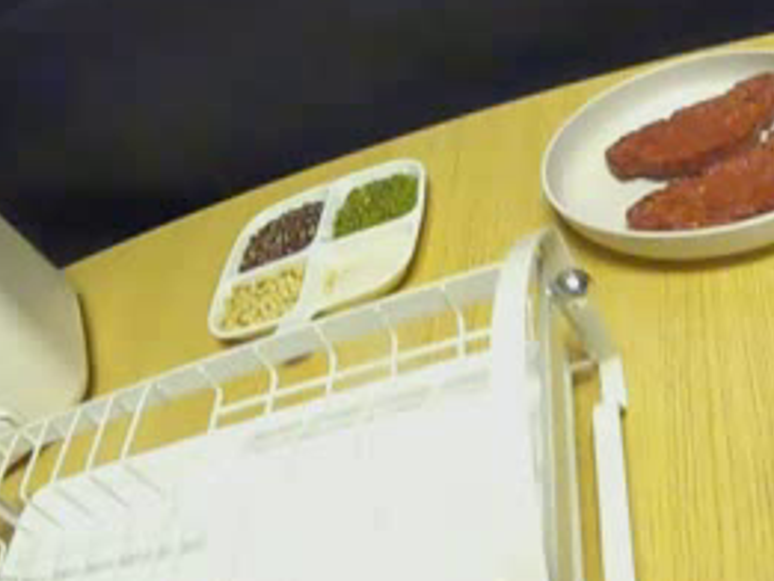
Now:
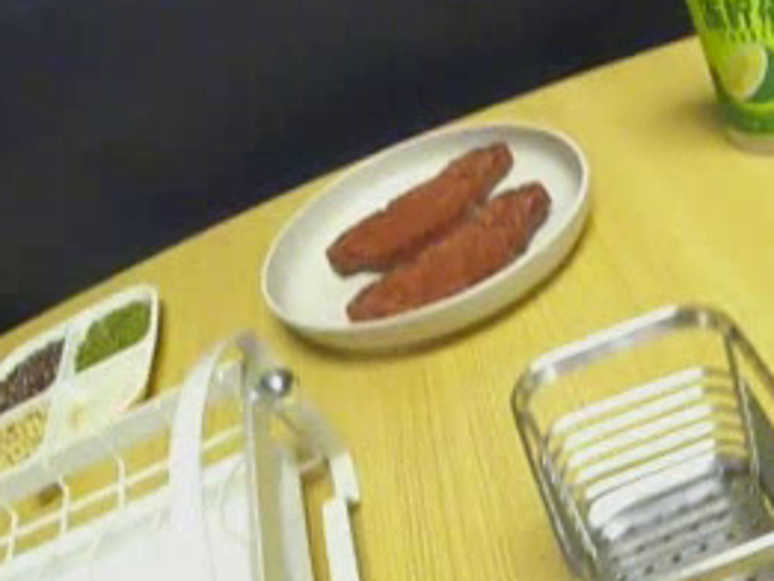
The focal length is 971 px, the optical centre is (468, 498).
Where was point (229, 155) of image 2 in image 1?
[509, 45]
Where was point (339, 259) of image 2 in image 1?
[619, 162]
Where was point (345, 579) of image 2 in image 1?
[610, 486]
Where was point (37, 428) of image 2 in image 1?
[290, 287]
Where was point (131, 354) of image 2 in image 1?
[395, 226]
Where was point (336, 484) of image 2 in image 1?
[605, 388]
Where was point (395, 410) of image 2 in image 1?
[669, 323]
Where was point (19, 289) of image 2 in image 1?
[277, 149]
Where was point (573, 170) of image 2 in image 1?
out of view
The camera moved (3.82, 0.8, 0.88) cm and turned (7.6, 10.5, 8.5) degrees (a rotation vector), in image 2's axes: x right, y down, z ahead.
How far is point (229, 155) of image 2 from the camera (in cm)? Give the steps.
Match in image 1: (509, 45)
Lens distortion: too large to triangulate
Estimated depth ≈ 69.4 cm
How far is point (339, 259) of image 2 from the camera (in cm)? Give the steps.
Match in image 1: (619, 162)
Lens distortion: too large to triangulate
Estimated depth ≈ 54.5 cm
